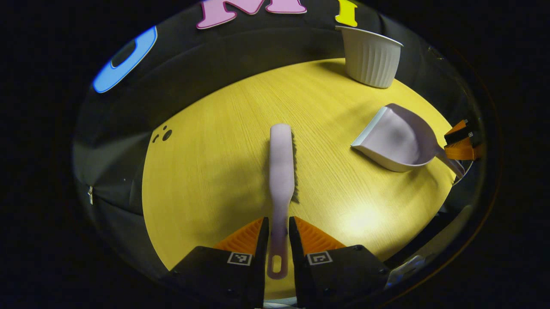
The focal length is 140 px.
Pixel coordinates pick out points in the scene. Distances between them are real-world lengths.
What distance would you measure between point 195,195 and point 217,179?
59 millimetres

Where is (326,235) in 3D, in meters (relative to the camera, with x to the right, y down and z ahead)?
(0.044, 0.076, 0.094)

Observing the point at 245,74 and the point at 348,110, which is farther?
the point at 245,74

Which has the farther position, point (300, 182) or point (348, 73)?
point (348, 73)

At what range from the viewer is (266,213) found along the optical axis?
18.6 centimetres

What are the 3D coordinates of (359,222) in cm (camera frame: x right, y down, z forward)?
(12.6, 11.0, 15.6)

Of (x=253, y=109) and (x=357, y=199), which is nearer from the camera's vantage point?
(x=357, y=199)

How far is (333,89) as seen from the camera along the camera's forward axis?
312mm

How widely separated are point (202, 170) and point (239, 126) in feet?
0.434

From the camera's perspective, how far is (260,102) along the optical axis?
0.320 m

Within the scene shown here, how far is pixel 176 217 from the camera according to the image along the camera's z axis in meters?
0.200

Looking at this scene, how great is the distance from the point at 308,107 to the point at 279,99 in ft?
0.260

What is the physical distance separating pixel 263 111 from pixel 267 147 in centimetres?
11.4

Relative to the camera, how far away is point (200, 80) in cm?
31.0

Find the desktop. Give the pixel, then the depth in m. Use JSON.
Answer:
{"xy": [206, 171], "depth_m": 0.244}

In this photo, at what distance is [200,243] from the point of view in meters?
0.172

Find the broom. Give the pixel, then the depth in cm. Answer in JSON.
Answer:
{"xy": [281, 171], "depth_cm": 16.5}

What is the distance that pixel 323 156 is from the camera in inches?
8.69

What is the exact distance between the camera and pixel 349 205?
0.566 ft
